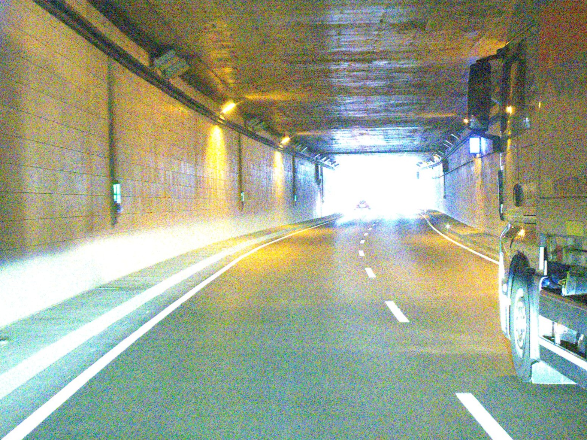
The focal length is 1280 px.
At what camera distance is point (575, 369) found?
883 cm

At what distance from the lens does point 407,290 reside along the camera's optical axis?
68.6ft

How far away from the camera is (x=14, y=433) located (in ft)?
26.8

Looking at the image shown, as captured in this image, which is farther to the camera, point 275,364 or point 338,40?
point 338,40

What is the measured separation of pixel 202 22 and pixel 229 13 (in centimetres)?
117

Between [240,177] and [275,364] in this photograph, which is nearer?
[275,364]

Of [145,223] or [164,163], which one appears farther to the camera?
[164,163]

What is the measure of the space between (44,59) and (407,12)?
8505 mm

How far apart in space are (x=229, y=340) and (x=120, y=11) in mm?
8248

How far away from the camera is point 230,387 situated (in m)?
10.2

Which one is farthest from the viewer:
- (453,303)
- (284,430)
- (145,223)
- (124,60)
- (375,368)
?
(145,223)

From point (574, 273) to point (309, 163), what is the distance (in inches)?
2534

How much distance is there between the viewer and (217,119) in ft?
119

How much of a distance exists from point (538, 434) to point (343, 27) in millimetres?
16339

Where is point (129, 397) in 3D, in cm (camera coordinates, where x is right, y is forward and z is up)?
(-124, 970, -133)

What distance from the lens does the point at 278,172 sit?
186 feet

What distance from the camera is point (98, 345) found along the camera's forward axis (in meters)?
13.0

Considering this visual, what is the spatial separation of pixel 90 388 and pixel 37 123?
511 centimetres

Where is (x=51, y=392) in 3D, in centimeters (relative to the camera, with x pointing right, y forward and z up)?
(-188, 999, -133)

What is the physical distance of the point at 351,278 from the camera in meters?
24.0

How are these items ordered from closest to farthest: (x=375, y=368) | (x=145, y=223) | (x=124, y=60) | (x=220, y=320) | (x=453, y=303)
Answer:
(x=375, y=368) < (x=220, y=320) < (x=453, y=303) < (x=124, y=60) < (x=145, y=223)

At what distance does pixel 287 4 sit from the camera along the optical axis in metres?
20.6

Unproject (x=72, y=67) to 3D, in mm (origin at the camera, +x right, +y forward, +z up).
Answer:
(-2872, 16703, 1972)
